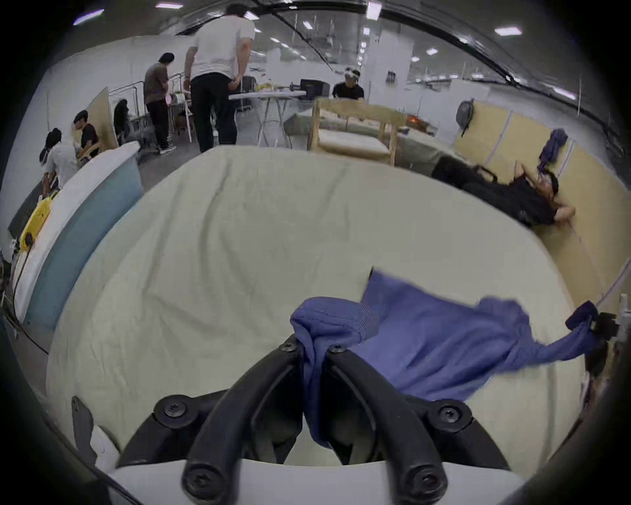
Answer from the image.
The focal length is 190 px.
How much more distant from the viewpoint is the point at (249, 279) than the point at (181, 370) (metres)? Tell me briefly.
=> The point at (249, 279) is farther by 0.106 meters.
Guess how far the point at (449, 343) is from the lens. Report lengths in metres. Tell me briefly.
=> Estimated at 0.189 meters.
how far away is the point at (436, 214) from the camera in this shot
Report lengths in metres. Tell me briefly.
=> Looks like 0.480 meters.
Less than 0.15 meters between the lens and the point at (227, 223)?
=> no
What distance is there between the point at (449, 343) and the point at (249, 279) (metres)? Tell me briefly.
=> That's roughly 0.306 meters.
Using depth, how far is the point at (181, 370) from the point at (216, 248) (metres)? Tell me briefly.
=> About 0.214 meters apart.
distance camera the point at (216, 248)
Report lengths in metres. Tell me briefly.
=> The camera is 0.311 meters from the point at (216, 248).
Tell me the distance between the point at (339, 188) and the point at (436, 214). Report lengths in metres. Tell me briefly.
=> It comes to 0.304 meters.
